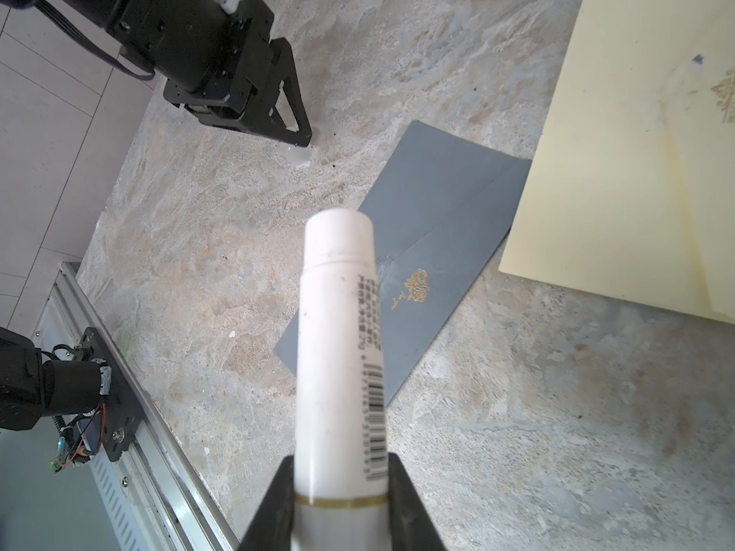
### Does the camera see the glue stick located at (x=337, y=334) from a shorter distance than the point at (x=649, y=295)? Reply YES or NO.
YES

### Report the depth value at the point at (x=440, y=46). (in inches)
Somewhere near 10.9 inches.

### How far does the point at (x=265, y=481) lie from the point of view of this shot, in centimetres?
Its depth is about 24.9 centimetres.

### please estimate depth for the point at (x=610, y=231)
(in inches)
Approximately 7.6 inches.

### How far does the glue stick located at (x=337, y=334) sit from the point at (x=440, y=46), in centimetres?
Just about 28.0 centimetres.

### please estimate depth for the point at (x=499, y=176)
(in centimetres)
Estimated at 22.9 centimetres.

